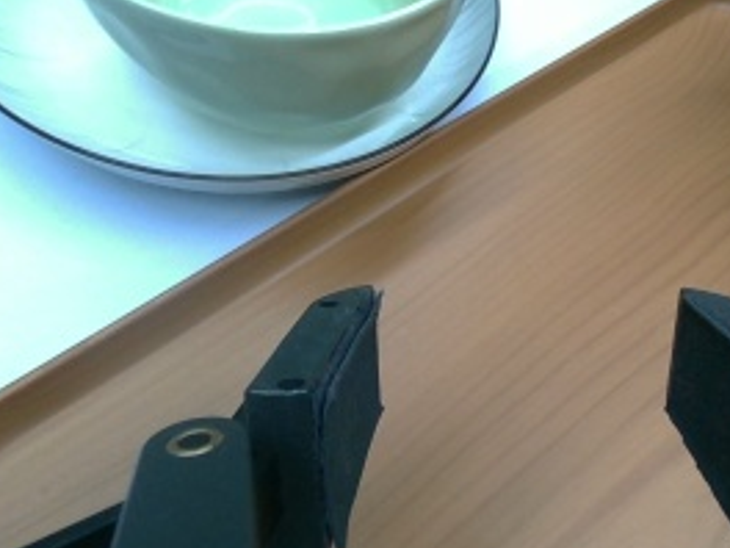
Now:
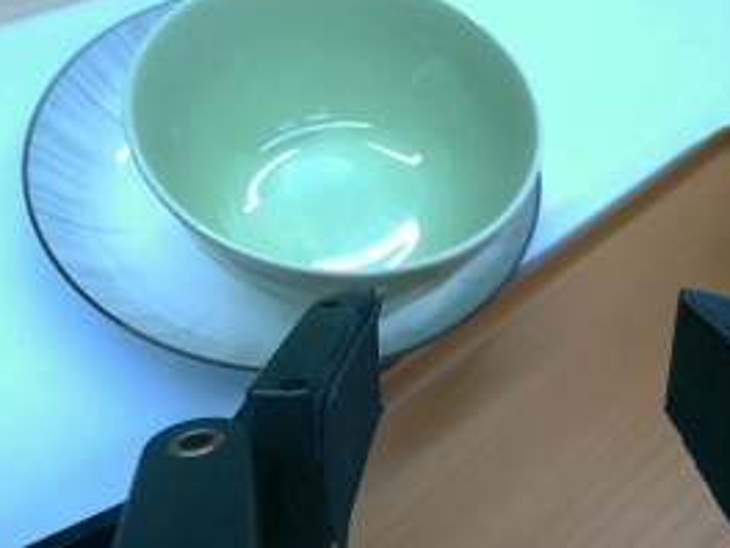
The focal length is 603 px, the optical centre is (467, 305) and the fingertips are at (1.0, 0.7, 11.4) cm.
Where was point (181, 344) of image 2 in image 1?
[132, 159]
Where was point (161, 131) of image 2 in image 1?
out of view
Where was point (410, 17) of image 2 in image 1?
out of view
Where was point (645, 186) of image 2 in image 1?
[617, 29]
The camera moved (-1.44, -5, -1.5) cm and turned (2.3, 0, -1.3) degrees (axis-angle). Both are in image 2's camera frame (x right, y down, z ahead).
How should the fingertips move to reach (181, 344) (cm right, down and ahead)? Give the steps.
Match in image 1: (132, 159)
Lens distortion: small
Without the rotation = (132, 159) rotated by (-2.3, 0, 1.3) degrees = (138, 177)
Shift in y = 177 - 344 = -167 px
Pixels from centre = 177 - 305 = -128 px
Depth = (focal length * move down - pixels from centre * move ahead) / shift = (603 * (-5) - (-128) * (-1.5)) / (-167) = (-3015 - 192) / (-167) = -3207 / (-167) = 19.2 cm
Right of the camera = (x - centre x) * depth / focal length = (181 - 467) * 19.2 / 603 = -9.1 cm
Down from the camera = (y - centre y) * depth / focal length = (344 - 305) * 19.2 / 603 = 1.2 cm
From the fingertips = (right, down, depth) - fingertips = (-9.1, 1.2, 19.2) - (1.0, 0.7, 11.4) = (-10.1, 0.5, 7.8) cm
If I closed now, would that point be between the fingertips? no
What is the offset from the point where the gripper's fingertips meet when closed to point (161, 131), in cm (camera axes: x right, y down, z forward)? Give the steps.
Match in image 1: out of view, so can't triangulate
Depth: about 18.3 cm
Right of the camera = (x - centre x) * depth / focal length = (161 - 467) * 18.3 / 603 = -9.3 cm
Down from the camera = (y - centre y) * depth / focal length = (131 - 305) * 18.3 / 603 = -5.3 cm
From the fingertips = (right, down, depth) - fingertips = (-9.3, -5.3, 18.3) - (1.0, 0.7, 11.4) = (-10.3, -6.0, 6.9) cm
If I closed now, would that point be between the fingertips? no
